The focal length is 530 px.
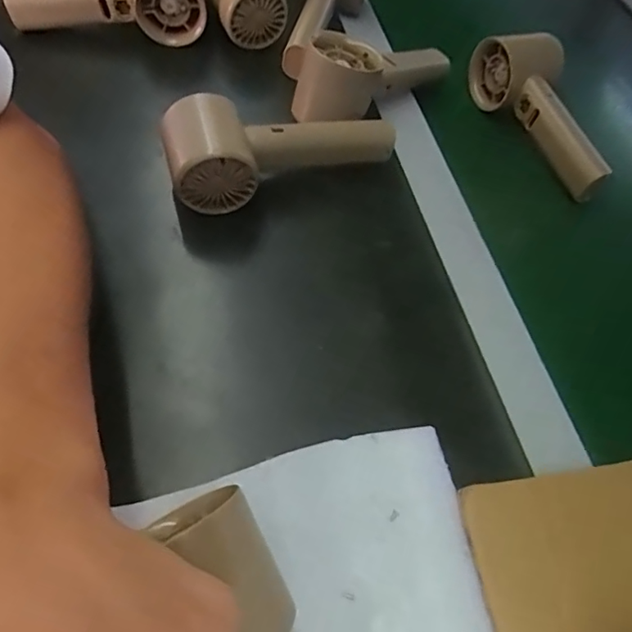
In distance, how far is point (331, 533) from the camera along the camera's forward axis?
0.254m

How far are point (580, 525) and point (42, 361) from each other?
243mm

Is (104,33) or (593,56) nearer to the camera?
(104,33)

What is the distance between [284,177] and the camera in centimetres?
37.7

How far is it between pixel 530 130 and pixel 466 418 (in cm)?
25.8

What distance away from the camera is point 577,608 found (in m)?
0.230

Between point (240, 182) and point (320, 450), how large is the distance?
0.180 meters

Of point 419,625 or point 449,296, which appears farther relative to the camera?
point 449,296

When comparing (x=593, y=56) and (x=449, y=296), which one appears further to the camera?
(x=593, y=56)

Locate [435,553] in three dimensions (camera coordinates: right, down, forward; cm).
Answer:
(5.7, 11.3, 25.1)

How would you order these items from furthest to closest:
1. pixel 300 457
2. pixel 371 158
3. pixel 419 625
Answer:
pixel 371 158 → pixel 300 457 → pixel 419 625

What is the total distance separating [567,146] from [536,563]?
30.6 centimetres

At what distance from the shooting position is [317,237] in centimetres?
36.5

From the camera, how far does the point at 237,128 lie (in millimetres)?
341

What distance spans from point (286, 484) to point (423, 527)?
7.0 cm

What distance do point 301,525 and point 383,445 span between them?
5.8 centimetres

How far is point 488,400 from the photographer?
1.045ft

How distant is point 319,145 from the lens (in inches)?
14.56

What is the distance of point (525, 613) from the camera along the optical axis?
0.234 meters

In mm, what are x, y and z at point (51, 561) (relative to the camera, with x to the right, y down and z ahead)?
(-65, 60, 130)

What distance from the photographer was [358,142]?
380 millimetres

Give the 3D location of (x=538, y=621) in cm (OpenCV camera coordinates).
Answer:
(9.7, 13.4, 23.1)

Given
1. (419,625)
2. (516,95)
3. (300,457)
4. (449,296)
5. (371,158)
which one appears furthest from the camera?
(516,95)
